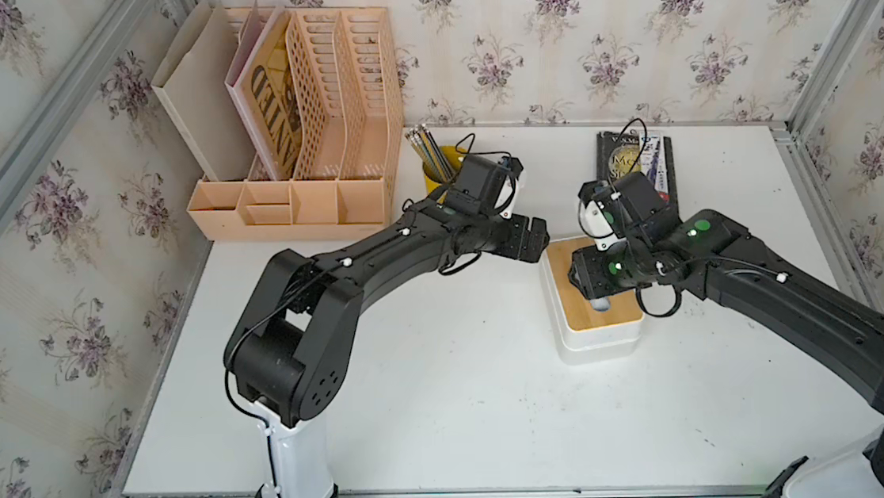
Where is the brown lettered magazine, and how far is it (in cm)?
(268, 76), 95.4 cm
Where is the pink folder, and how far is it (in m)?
(258, 23), 1.037 m
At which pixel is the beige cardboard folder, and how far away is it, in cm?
(192, 71), 88.8 cm
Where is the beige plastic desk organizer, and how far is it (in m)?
(323, 86), 1.170 m
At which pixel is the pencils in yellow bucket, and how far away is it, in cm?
(428, 151), 98.8 cm
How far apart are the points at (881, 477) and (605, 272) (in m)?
0.335
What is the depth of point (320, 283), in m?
0.512
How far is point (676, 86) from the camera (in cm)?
121.0
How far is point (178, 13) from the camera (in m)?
1.000
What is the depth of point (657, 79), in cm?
119.8
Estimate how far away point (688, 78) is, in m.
1.198
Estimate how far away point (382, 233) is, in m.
0.622
